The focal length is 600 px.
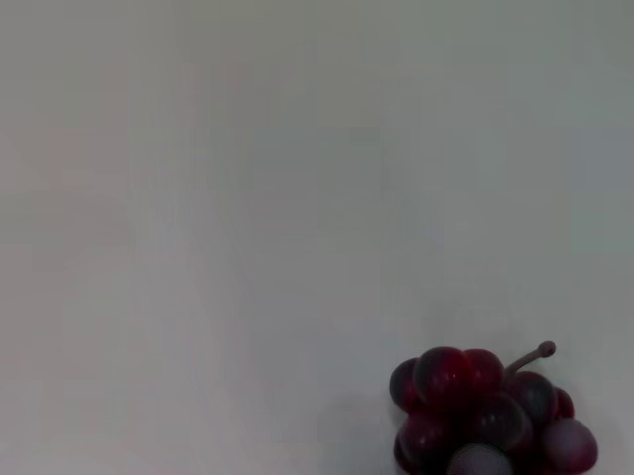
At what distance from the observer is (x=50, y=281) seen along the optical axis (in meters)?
0.290

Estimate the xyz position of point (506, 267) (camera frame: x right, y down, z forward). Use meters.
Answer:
(0.083, 0.012, 0.257)

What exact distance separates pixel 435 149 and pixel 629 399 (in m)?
0.131

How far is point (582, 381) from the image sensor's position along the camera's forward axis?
23.7 centimetres

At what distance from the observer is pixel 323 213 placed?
0.919 ft

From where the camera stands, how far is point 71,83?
13.13 inches

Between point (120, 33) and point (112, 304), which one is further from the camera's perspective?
point (120, 33)

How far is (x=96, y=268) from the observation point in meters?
0.289

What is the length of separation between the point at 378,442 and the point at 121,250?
0.148 metres

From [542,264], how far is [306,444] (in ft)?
0.404

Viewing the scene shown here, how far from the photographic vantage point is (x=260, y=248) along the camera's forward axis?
10.97 inches

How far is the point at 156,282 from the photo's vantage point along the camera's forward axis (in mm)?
281

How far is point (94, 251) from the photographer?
292 millimetres

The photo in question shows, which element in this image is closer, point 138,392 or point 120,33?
point 138,392

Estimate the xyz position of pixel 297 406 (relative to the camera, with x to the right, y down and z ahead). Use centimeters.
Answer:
(-0.5, 6.9, 25.0)

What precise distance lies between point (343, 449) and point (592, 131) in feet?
0.583

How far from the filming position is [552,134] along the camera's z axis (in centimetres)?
27.6

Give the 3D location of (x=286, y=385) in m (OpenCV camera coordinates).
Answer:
(-0.010, 0.061, 0.253)

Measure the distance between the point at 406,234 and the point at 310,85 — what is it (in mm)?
95

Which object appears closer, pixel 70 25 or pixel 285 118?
pixel 285 118
